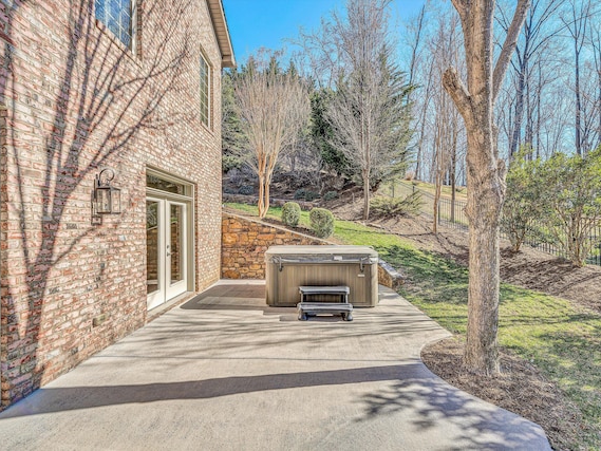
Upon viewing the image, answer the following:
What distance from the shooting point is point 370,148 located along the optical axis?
14010 millimetres

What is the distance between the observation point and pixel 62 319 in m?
3.27

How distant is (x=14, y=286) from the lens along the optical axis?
8.96 feet

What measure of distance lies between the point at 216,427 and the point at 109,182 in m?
2.92

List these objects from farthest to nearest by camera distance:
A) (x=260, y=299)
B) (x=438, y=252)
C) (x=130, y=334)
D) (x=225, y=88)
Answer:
(x=225, y=88) > (x=438, y=252) > (x=260, y=299) > (x=130, y=334)

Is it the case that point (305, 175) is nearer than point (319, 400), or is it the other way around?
point (319, 400)

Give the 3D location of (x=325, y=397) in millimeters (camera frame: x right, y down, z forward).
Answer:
(213, 1448, 2903)

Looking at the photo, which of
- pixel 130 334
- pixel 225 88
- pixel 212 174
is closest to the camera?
pixel 130 334

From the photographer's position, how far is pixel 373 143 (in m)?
14.2

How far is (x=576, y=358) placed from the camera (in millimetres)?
3904

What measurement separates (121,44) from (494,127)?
435 cm

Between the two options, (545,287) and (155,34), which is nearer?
(155,34)

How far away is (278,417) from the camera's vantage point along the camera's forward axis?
260 centimetres

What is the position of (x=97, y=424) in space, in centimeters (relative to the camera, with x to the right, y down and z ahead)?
(-148, 145, 252)

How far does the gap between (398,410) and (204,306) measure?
4.15 m

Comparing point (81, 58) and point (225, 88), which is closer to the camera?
point (81, 58)

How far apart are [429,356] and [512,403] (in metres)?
1.05

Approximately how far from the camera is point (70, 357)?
11.2ft

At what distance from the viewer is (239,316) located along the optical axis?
549 cm

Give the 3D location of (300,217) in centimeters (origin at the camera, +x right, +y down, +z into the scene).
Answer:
(0, -30, 1215)

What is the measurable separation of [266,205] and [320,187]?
830 centimetres

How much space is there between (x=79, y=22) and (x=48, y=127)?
4.08 ft

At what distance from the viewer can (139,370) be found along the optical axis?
345 cm
